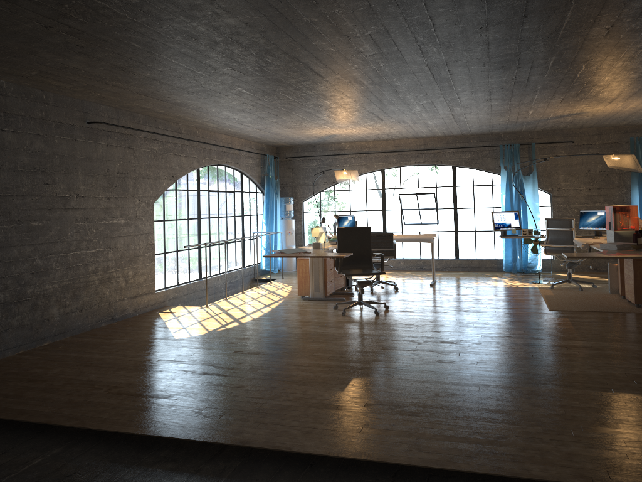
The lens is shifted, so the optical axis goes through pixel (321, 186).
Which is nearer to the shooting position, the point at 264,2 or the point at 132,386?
the point at 264,2

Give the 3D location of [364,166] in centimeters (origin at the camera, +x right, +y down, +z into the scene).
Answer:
(86, -40, 1086)

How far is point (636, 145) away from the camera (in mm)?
9351

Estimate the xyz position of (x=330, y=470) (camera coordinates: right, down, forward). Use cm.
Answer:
(5, 147, 287)

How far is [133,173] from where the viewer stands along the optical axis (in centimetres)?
688

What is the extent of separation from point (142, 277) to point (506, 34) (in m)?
5.14

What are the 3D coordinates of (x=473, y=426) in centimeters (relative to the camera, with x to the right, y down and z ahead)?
(87, 137, 318)

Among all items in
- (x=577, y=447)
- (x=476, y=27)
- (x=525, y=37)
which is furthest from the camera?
(x=525, y=37)

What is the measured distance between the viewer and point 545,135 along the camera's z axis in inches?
389

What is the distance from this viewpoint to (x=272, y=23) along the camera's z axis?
12.1 feet

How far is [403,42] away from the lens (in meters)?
4.21

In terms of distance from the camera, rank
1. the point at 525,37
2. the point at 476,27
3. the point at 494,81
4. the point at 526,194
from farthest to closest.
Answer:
the point at 526,194 > the point at 494,81 > the point at 525,37 > the point at 476,27

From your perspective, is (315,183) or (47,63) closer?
(47,63)

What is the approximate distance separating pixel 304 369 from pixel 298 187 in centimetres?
704

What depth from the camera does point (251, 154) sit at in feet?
33.6

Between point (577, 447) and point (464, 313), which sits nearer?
point (577, 447)

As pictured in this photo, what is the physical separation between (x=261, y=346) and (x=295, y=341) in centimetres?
34

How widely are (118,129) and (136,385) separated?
3474 mm

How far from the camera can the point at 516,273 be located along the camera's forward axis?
9.76 m

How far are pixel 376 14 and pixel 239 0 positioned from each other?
2.94ft

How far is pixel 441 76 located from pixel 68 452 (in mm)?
4298

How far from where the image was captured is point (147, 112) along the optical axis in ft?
22.8

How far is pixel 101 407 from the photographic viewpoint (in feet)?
12.0
